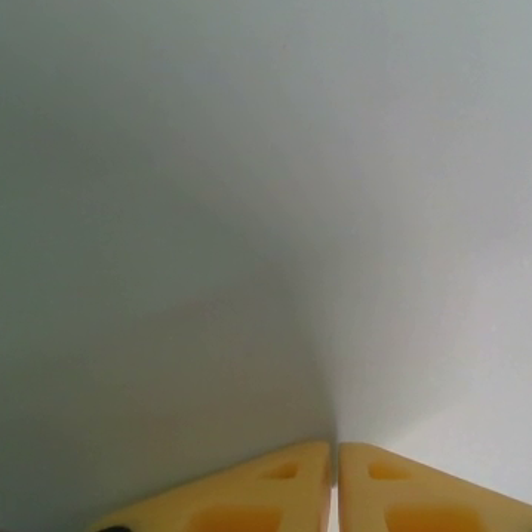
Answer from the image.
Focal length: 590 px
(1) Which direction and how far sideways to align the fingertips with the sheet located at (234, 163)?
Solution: 0.011 metres to the left.
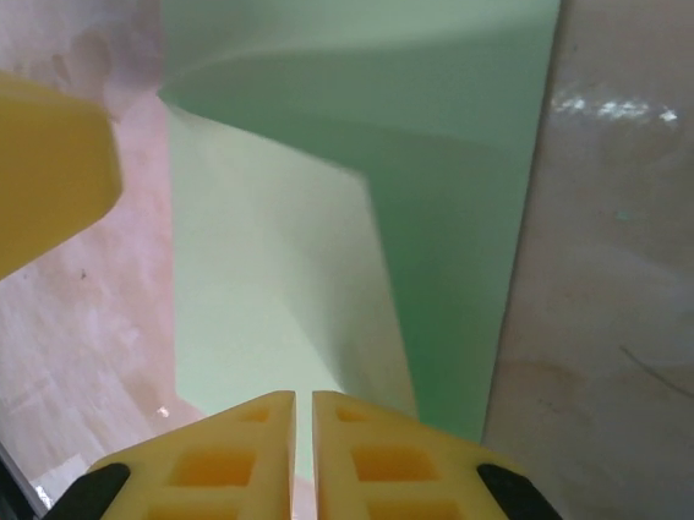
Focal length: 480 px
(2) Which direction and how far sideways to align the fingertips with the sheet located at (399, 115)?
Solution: 0.017 metres to the right.
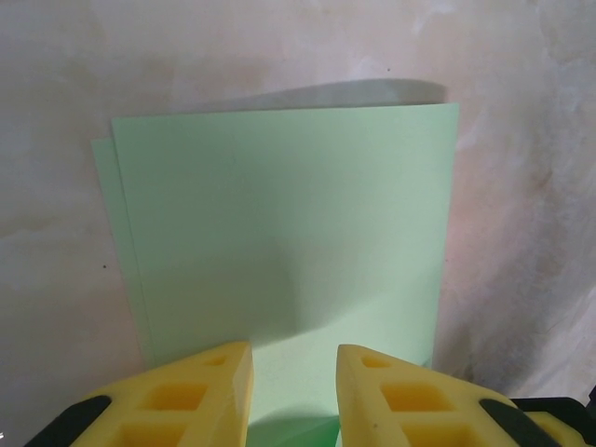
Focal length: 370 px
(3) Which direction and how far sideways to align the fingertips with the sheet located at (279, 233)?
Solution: 0.004 metres to the left.
